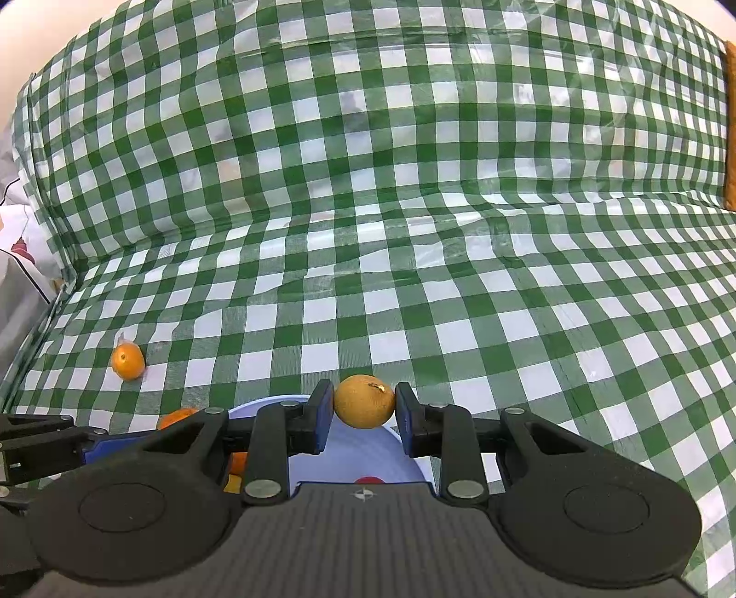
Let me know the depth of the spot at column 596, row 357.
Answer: That's 258mm.
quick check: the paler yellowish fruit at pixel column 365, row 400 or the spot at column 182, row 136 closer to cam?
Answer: The paler yellowish fruit at pixel column 365, row 400 is nearer.
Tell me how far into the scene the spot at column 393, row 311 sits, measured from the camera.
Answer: Around 326mm.
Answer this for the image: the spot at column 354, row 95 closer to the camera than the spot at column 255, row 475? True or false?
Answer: false
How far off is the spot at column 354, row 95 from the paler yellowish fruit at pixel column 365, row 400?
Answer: 407mm
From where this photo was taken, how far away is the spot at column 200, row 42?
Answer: About 317mm.
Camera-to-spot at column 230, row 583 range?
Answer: About 33mm.
